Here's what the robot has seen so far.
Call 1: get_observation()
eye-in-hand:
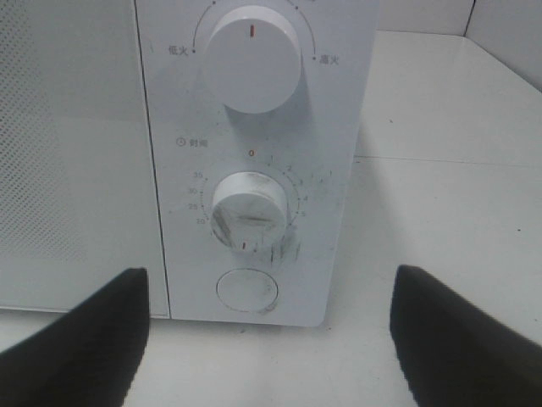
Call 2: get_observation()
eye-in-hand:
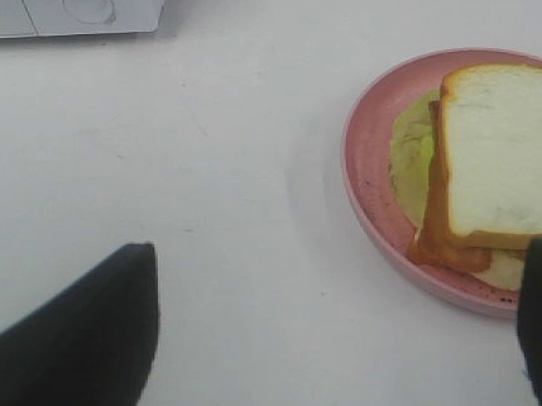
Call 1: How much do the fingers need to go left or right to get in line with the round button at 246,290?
left 0.5 inches
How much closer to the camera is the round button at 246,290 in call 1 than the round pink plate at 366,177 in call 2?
7.1 inches
